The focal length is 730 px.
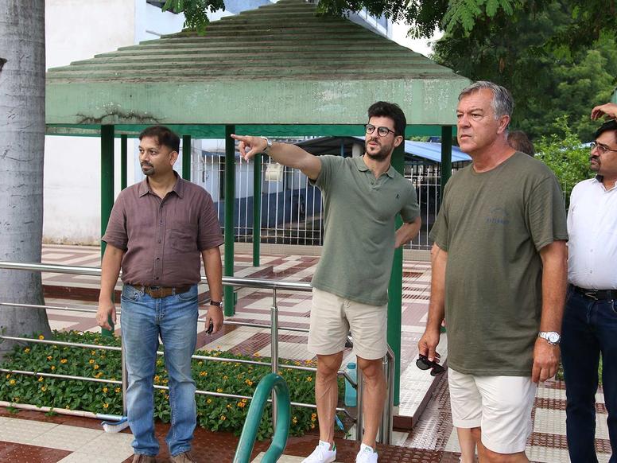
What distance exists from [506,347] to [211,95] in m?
3.13

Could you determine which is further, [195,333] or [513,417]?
[195,333]

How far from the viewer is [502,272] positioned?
9.33 feet

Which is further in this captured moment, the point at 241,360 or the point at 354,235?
the point at 241,360

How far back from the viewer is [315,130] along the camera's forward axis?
9256mm

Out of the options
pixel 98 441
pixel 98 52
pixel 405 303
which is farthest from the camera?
pixel 98 52

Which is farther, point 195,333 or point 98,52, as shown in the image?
point 98,52

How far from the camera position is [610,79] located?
89.6ft

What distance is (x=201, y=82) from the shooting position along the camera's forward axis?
5251 millimetres

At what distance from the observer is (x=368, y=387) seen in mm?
3964

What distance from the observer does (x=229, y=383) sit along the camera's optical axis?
506cm

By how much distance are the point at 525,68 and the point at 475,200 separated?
21.6ft

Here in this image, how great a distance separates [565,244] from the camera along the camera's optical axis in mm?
2797

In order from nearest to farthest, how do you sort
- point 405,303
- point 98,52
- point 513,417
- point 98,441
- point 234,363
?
1. point 513,417
2. point 98,441
3. point 234,363
4. point 405,303
5. point 98,52

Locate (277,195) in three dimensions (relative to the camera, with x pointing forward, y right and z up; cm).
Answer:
(1863, -77, 92)

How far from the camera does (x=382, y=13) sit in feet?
26.2

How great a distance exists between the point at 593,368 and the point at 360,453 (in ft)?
4.26

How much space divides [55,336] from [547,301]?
443 cm

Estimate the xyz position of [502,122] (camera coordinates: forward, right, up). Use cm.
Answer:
(290, 78, 44)

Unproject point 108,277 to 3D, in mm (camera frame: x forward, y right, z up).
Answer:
(4066, -1098, -251)

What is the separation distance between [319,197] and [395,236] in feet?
65.1

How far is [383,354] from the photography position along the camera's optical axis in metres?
3.90

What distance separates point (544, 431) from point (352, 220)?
2531 millimetres
